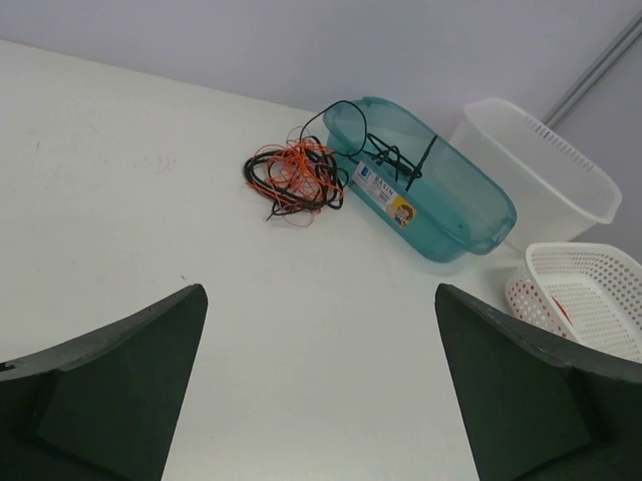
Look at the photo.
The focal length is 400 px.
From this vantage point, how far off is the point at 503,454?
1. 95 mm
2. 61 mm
1. 95 mm
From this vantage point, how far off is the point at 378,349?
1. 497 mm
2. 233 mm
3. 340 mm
1. 497 mm
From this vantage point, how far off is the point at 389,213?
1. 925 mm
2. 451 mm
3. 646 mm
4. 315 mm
3. 646 mm
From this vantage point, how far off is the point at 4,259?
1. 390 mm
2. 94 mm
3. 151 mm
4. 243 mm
1. 390 mm
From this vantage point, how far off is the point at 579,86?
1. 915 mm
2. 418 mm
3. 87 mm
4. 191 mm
1. 915 mm
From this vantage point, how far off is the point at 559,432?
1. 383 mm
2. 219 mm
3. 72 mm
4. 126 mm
3. 72 mm
